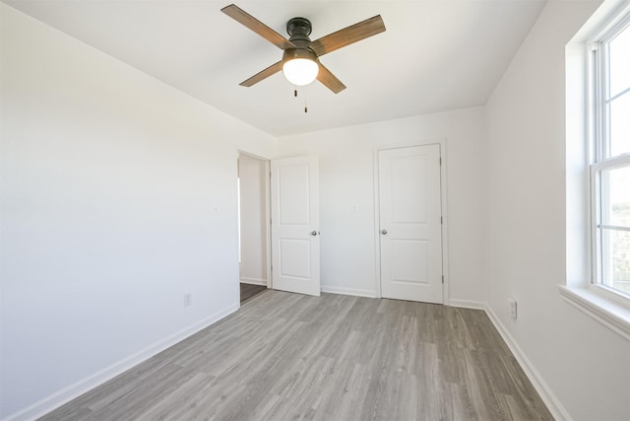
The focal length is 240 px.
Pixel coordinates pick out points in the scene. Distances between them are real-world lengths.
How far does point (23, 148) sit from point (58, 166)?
0.57ft

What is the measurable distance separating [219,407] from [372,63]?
8.85 ft

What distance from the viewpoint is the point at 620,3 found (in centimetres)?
101

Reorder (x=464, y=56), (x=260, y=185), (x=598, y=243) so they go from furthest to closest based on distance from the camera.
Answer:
(x=260, y=185), (x=464, y=56), (x=598, y=243)

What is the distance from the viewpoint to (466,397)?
154 centimetres

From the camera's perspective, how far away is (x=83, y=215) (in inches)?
66.8

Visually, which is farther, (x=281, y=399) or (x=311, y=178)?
(x=311, y=178)

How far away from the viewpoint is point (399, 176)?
325cm

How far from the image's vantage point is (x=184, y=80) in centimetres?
221

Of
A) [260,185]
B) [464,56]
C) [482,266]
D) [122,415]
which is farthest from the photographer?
[260,185]

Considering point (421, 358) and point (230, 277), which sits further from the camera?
point (230, 277)

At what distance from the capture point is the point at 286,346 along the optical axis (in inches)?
86.2

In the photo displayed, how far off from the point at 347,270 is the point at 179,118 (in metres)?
2.80

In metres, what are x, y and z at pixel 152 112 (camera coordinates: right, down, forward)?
(-1.45, -0.87, 2.15)

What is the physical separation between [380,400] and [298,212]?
248 centimetres

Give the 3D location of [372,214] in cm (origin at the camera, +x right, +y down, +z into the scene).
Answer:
(81, 6, 338)

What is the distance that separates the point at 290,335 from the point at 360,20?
262cm

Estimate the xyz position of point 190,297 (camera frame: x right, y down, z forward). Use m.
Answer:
(-1.26, 0.88, 2.45)

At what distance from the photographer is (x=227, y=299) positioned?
289cm

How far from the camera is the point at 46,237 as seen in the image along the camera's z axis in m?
1.52

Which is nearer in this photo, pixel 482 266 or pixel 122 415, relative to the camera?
pixel 122 415

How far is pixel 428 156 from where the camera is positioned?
3111 mm

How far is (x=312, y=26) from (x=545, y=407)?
2.73 meters
